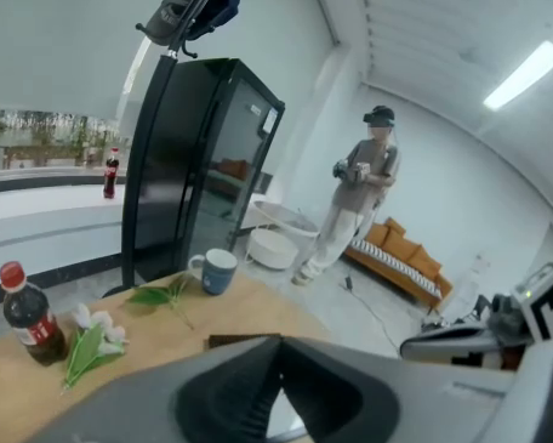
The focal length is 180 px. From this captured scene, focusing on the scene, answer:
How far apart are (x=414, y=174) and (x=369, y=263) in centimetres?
148.3

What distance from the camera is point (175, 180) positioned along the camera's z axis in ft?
1.913

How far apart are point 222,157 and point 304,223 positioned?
3.167ft

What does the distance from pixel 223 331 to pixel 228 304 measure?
78 millimetres

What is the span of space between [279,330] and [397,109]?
326.5cm

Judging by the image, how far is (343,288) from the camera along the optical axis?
5.304 feet

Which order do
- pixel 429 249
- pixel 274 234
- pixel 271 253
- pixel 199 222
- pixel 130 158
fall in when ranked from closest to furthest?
pixel 130 158, pixel 199 222, pixel 271 253, pixel 274 234, pixel 429 249

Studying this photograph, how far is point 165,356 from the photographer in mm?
208

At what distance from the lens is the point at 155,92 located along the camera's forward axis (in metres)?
0.394

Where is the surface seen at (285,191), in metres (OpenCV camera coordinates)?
(0.105, -0.352, 2.111)

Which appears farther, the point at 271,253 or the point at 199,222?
the point at 271,253

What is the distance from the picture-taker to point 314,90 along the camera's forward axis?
1854mm

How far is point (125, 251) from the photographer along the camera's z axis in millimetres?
517

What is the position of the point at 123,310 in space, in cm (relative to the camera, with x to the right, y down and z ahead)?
(-27.0, 14.8, 23.9)

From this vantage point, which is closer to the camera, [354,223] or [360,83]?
[354,223]

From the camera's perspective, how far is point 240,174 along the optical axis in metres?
0.750

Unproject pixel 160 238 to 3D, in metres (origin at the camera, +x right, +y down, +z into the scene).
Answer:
(-0.458, 0.058, 0.648)

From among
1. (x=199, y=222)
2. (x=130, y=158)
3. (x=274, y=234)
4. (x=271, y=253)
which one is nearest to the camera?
(x=130, y=158)

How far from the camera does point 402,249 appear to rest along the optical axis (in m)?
2.265

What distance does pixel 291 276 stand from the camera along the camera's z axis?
1458mm

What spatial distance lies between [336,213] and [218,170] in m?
1.050

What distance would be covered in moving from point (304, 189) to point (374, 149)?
4.426ft

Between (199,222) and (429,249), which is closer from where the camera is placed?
(199,222)
